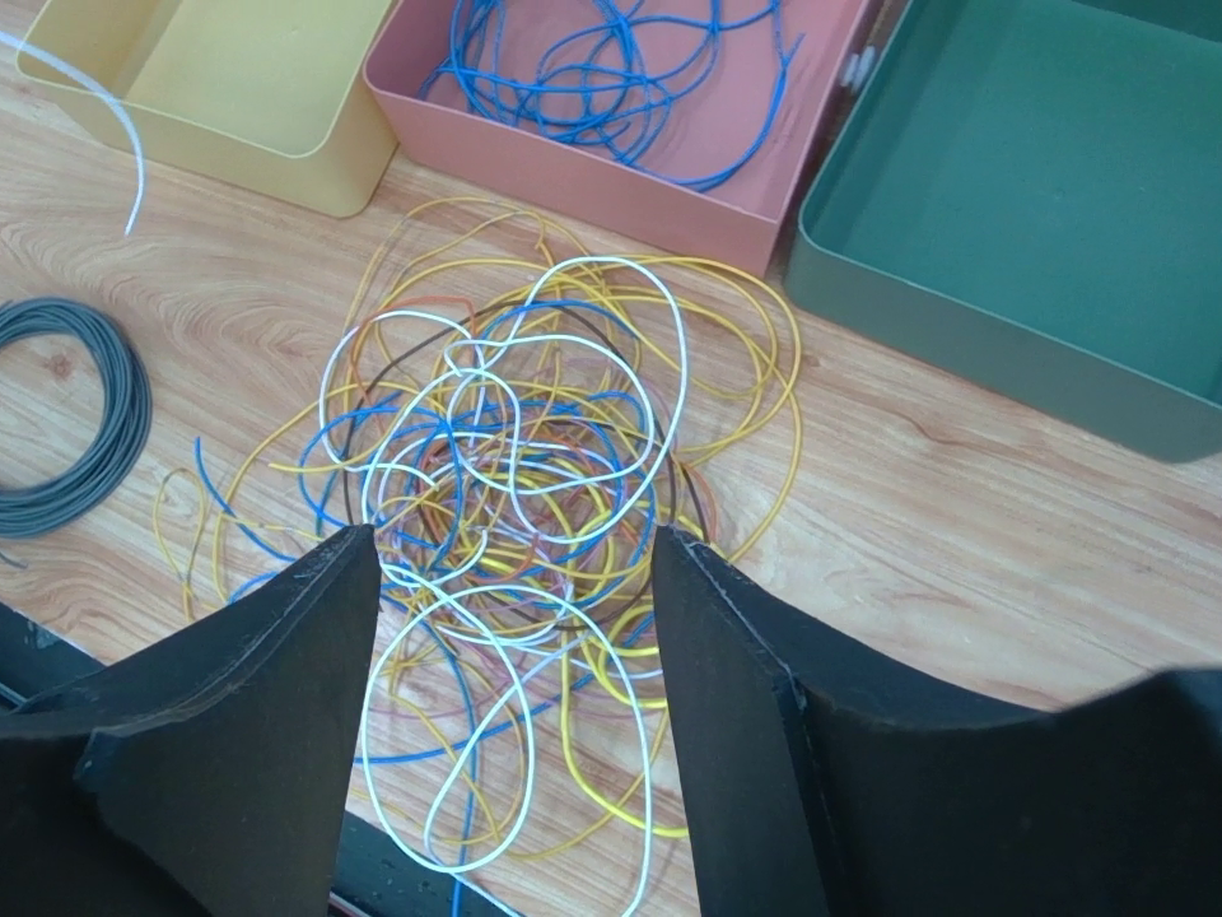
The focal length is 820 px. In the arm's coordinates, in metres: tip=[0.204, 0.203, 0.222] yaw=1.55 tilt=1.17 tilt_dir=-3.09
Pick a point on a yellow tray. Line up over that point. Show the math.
Yellow tray: at (228, 71)
Spot straight below the gripper: (591, 625)
Offset right in the picture ≈ -0.192 m
Offset up in the picture ≈ 0.303 m
Picture right, in the arm's axes = (cos(yaw), sin(yaw)) = (cos(1.55), sin(1.55)) = (0.021, 1.000)
Picture up, in the arm's axes = (-sin(yaw), cos(yaw)) = (-1.000, 0.021)
Move = offset right * picture right + offset up * picture up = -0.192 * (0.021, 1.000) + 0.303 * (-1.000, 0.021) = (-0.307, -0.186) m
New position = tip + move = (0.204, 0.203) + (-0.307, -0.186) = (-0.103, 0.017) m
Length of the move = sqrt((-0.307)^2 + (-0.186)^2) = 0.359 m
Lined up already (within 0.02 m)? 0.359 >= 0.02, so no
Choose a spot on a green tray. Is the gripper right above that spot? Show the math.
Green tray: at (1071, 212)
Spot straight below the gripper: (591, 625)
Offset right in the picture ≈ 0.212 m
Offset up in the picture ≈ 0.174 m
Picture right, in the arm's axes = (cos(yaw), sin(yaw)) = (cos(1.55), sin(1.55)) = (0.021, 1.000)
Picture up, in the arm's axes = (-sin(yaw), cos(yaw)) = (-1.000, 0.021)
Move = offset right * picture right + offset up * picture up = 0.212 * (0.021, 1.000) + 0.174 * (-1.000, 0.021) = (-0.170, 0.216) m
New position = tip + move = (0.204, 0.203) + (-0.170, 0.216) = (0.034, 0.419) m
Length of the move = sqrt((-0.170)^2 + 0.216^2) = 0.275 m
Lined up (within 0.02 m)? 0.275 >= 0.02, so no
